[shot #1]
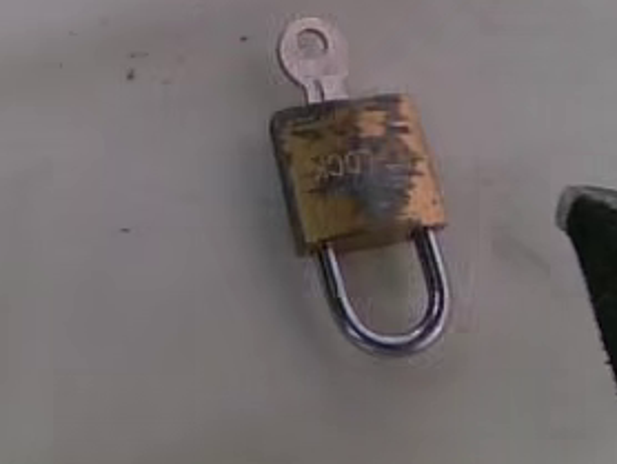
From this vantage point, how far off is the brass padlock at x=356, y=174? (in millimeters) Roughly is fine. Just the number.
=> 139
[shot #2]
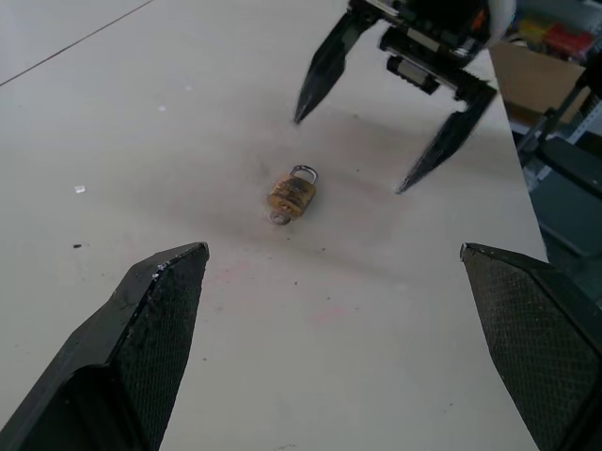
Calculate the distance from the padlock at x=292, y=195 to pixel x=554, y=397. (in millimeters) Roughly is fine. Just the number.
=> 172
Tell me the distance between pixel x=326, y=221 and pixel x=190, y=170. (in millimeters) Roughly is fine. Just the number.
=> 87
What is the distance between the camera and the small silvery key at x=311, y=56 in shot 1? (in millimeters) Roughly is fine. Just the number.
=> 151
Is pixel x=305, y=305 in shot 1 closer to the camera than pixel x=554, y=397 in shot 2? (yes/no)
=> No
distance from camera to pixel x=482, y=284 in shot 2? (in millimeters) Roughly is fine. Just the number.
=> 89
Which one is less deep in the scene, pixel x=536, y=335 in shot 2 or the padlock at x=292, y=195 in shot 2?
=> pixel x=536, y=335 in shot 2
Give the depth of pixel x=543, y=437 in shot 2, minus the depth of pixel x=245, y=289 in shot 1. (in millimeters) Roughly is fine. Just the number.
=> -69
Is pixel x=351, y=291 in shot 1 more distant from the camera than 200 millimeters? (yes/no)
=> No
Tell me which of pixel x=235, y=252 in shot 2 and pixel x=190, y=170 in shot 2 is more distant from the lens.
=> pixel x=190, y=170 in shot 2
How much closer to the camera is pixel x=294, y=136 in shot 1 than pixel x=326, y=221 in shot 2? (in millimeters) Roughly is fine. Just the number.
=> 80
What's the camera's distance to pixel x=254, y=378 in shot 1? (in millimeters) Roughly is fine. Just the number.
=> 130
